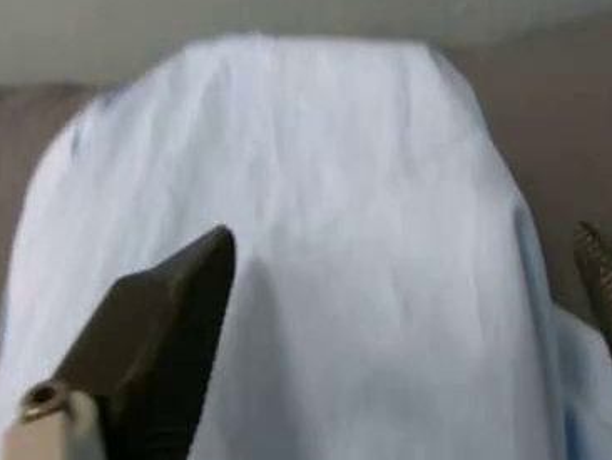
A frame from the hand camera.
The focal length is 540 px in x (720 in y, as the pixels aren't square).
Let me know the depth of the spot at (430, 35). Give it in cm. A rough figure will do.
The spot at (430, 35) appears at a camera distance of 43 cm.
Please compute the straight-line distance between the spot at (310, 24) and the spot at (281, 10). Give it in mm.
In the real scene, the spot at (310, 24) and the spot at (281, 10) are separated by 27 mm, point to point.
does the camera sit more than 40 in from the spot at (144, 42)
No.
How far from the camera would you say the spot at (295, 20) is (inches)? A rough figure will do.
The spot at (295, 20) appears at a camera distance of 19 in.
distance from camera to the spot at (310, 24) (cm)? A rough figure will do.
Seen from the camera, the spot at (310, 24) lies at a depth of 47 cm.
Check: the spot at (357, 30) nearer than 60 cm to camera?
Yes.
